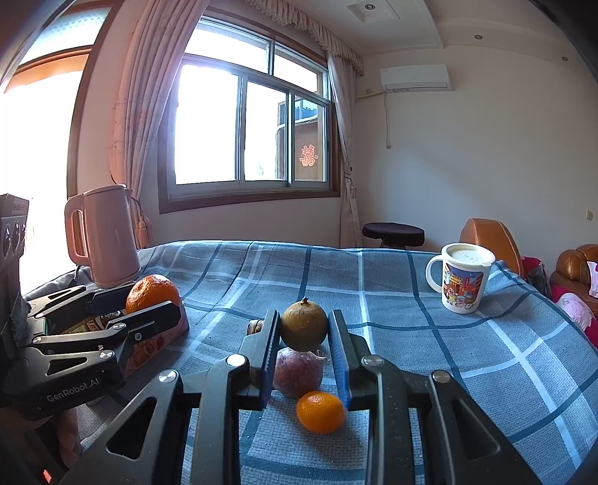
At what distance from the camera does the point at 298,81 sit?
71.92 inches

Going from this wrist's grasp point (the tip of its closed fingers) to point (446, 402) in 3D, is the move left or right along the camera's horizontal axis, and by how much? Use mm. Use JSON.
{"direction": "right", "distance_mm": 45}

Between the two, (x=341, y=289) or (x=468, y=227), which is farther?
(x=468, y=227)

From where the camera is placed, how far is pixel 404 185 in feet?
7.24

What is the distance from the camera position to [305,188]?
2.06 metres

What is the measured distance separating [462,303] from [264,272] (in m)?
0.36

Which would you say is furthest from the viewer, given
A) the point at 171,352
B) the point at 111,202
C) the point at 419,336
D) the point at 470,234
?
the point at 470,234

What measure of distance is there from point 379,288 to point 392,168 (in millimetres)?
2281

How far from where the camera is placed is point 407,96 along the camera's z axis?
186.4cm

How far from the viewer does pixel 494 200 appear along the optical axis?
1.60 meters

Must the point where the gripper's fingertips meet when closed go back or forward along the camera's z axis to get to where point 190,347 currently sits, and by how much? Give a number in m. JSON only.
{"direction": "forward", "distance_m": 0.111}

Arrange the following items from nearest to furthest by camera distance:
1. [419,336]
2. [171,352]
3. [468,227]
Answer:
[171,352]
[419,336]
[468,227]

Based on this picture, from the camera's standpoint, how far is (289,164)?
186.0 cm

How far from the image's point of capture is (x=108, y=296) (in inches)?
5.19

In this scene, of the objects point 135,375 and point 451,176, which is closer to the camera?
point 135,375

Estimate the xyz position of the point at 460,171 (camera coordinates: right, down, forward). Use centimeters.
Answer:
(158.1, -85.4, 176.7)

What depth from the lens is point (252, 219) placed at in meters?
1.62

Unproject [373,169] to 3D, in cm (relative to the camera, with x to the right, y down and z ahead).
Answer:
(81.3, -98.9, 238.4)

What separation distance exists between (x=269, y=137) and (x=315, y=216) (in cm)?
85.6

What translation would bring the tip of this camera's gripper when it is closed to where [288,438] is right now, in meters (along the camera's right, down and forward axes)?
(-0.012, 0.109, 0.012)

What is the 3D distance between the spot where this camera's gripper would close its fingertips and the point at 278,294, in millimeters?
267

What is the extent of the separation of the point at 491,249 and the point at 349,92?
86.09 inches

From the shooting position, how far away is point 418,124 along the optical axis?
1901mm

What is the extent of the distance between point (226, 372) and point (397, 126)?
269.9 centimetres

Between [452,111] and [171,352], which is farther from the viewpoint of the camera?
[452,111]

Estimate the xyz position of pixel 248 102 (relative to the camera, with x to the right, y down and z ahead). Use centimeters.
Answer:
(-40.5, -118.5, 143.9)

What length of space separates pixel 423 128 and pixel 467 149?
1.720 feet
